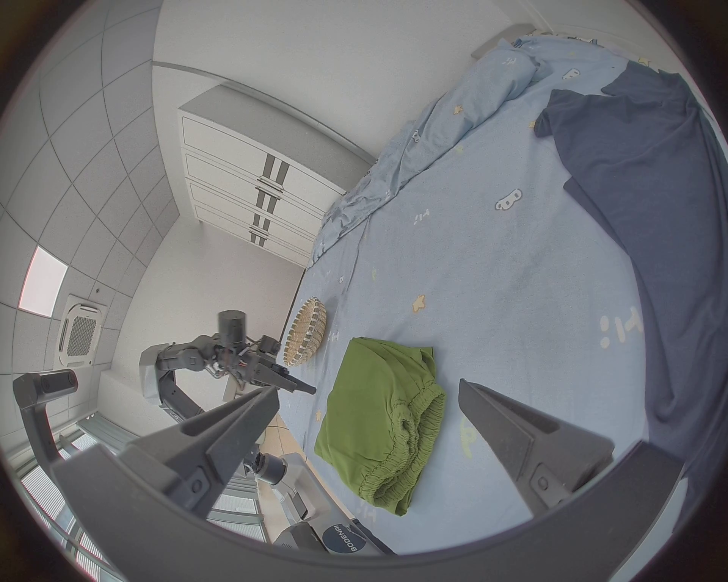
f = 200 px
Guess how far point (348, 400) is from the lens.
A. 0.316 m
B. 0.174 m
A. 0.316 m
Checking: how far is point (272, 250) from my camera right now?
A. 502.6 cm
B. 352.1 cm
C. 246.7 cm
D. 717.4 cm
C. 246.7 cm
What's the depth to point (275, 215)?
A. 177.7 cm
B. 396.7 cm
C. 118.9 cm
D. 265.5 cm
A. 177.7 cm
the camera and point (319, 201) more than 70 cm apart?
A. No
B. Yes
B. Yes
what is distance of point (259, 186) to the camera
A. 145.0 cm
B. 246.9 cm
A. 145.0 cm
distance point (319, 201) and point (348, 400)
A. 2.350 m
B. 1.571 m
B. 1.571 m
